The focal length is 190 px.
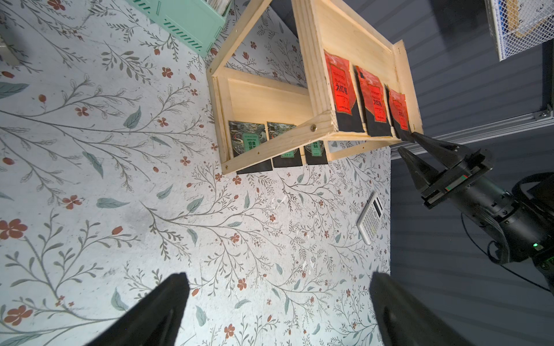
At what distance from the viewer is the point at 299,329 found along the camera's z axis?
0.393 meters

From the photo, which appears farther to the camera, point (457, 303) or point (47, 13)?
point (457, 303)

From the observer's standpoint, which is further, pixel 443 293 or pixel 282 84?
pixel 443 293

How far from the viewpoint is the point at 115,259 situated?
0.780ft

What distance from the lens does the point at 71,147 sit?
0.751 feet

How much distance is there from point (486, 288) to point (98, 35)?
1.006 metres

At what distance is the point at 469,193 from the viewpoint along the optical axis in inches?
11.07

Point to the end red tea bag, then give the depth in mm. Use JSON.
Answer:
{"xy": [400, 115], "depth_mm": 333}

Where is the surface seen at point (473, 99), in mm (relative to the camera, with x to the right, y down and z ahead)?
(618, -216, 607)

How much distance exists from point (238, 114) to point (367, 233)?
506 mm

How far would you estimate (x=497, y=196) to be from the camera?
0.274m

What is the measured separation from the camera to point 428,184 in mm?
317

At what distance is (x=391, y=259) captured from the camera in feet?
2.443

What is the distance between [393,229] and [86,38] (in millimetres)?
966

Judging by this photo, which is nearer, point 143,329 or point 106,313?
point 143,329

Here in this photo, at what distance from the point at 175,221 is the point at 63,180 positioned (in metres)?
0.128

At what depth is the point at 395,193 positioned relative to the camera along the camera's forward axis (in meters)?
0.826

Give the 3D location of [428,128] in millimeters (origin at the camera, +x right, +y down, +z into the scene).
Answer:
(589, -162, 751)
